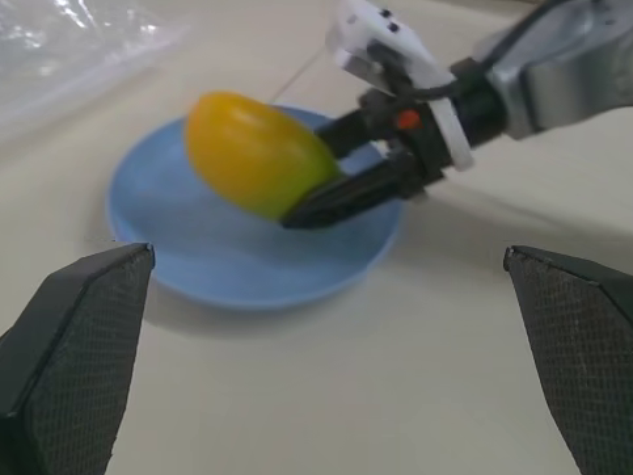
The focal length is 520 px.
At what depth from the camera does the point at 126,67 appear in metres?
0.452

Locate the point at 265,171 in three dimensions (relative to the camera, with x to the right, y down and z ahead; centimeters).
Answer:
(-2.8, -3.7, 28.6)

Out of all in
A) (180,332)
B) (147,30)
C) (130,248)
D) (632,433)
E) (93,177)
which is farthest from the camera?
(147,30)

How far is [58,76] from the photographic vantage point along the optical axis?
1.390 ft

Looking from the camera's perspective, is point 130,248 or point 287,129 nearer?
point 130,248

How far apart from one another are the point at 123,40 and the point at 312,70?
178 millimetres

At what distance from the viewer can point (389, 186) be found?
0.946 ft

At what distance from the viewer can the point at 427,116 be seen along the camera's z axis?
277 millimetres

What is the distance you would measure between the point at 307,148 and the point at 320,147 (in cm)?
1.2

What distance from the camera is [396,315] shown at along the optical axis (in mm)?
298

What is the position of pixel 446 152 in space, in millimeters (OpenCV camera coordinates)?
(70, -46, 284)

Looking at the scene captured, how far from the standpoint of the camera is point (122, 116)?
41.8 centimetres

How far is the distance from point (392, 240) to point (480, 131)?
7.8 centimetres

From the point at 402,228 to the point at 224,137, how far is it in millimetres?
134

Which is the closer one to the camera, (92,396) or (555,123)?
(92,396)

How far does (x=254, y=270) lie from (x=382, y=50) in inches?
5.56

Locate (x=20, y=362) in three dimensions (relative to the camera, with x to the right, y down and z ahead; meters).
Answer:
(-0.035, 0.015, 0.059)

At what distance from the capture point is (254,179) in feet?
0.940

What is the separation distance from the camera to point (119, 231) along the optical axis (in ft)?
0.983

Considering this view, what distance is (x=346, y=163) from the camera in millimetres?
358

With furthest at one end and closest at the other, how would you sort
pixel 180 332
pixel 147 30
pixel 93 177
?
pixel 147 30
pixel 93 177
pixel 180 332

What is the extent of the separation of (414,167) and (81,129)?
272 millimetres

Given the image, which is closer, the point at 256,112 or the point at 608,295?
the point at 608,295
